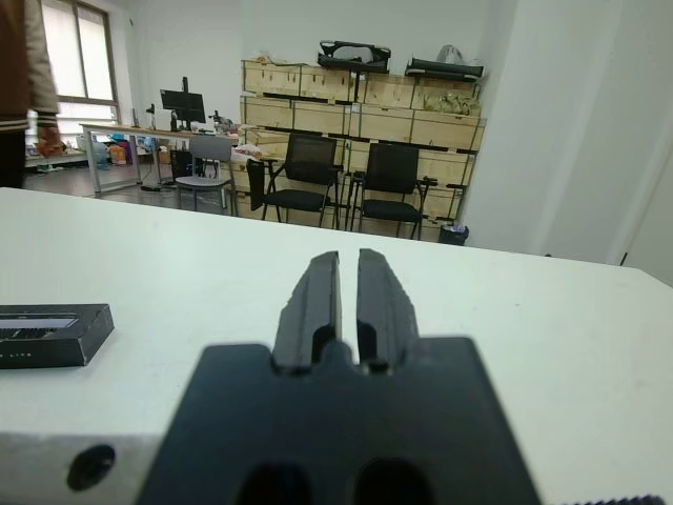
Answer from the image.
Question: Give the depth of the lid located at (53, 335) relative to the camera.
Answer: ~0.23 m

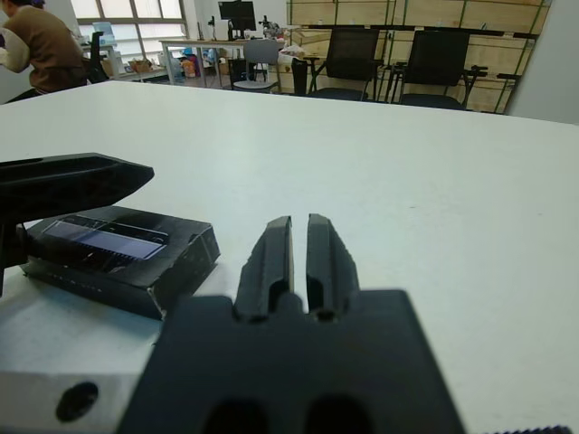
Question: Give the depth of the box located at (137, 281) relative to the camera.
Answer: ~0.13 m

